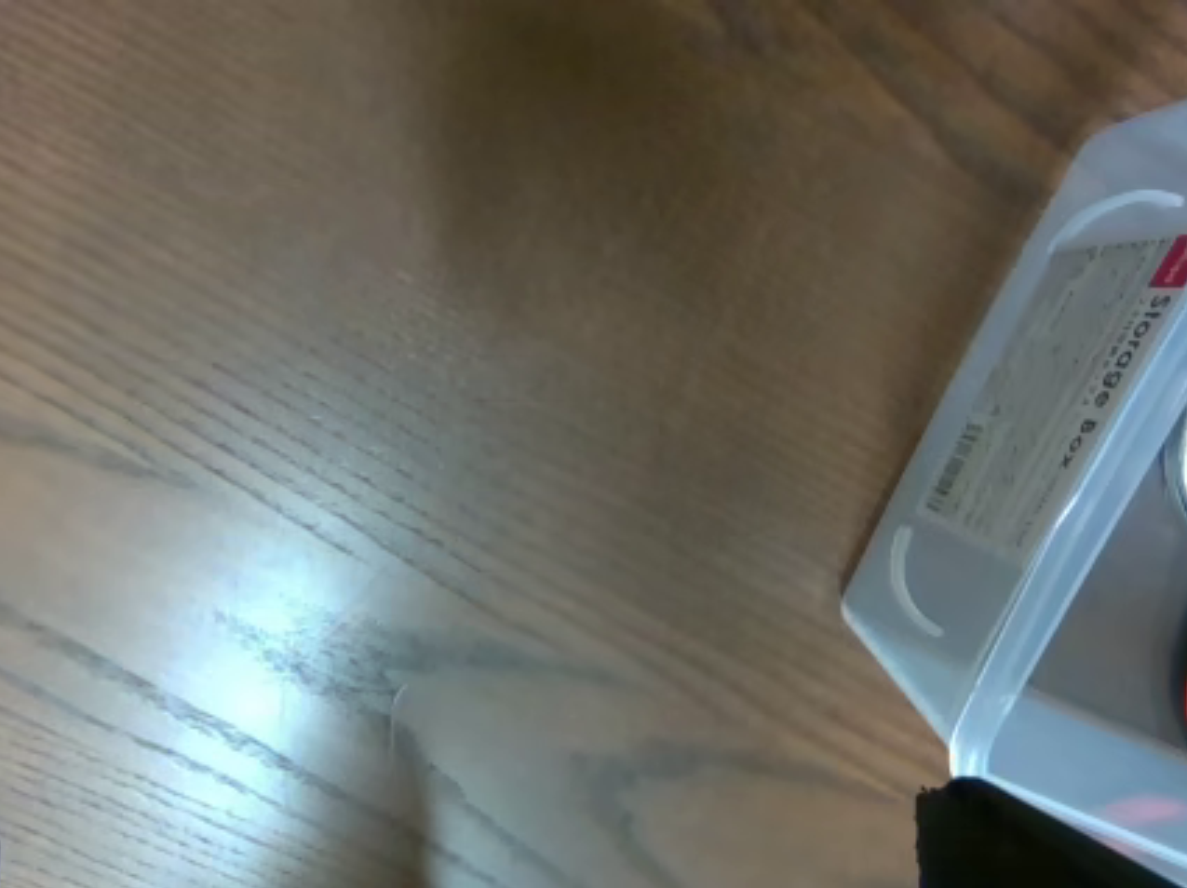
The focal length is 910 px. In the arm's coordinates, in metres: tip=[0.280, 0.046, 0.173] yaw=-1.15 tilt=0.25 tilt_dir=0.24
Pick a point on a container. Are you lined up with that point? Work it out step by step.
Container: pixel (1029, 568)
Where the gripper would land: (456, 486)
Error right in the image ≈ 0.120 m
Error up in the image ≈ 0.001 m
Image right, in the arm's axes = (cos(yaw), sin(yaw)) = (cos(-1.15), sin(-1.15)) = (0.408, -0.913)
Image up, in the arm's axes = (-sin(yaw), cos(yaw)) = (0.913, 0.408)
Move = error right × image right + error up × image up = 0.120 × (0.408, -0.913) + 0.001 × (0.913, 0.408) = (0.050, -0.109) m
New position = tip + move = (0.280, 0.046) + (0.050, -0.109) = (0.330, -0.063) m
Distance to move = √(0.050² + (-0.109)²) = 0.120 m
Lined up (within 0.02 m)? 0.120 ≥ 0.02, so no
